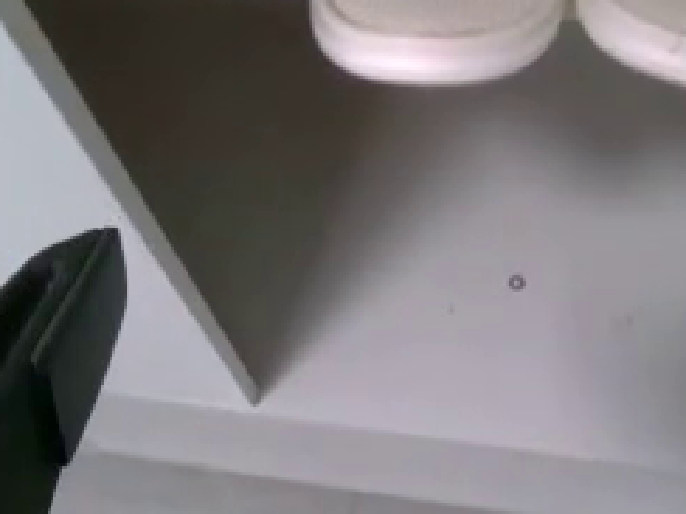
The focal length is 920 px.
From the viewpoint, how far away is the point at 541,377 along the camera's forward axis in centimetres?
46.8

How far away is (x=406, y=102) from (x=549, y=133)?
8.6 cm

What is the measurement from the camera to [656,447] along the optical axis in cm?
44.1

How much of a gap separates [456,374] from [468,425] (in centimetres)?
2.8

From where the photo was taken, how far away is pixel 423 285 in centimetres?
49.8

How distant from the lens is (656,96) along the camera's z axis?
20.50 inches

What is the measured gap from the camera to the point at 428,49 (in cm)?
25.6

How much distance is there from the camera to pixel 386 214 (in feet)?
1.690

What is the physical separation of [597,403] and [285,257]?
185 millimetres

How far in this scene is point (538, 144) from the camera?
51.7 centimetres

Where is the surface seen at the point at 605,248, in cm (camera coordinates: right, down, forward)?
(14.2, -0.5, 48.8)

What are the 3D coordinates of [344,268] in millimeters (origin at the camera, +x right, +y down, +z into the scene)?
(2, 6, 506)

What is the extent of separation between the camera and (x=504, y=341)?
1.572 ft

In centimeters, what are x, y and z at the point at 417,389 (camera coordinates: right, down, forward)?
(4.0, 6.9, 47.7)

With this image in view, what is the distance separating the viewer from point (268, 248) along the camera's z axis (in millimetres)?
515
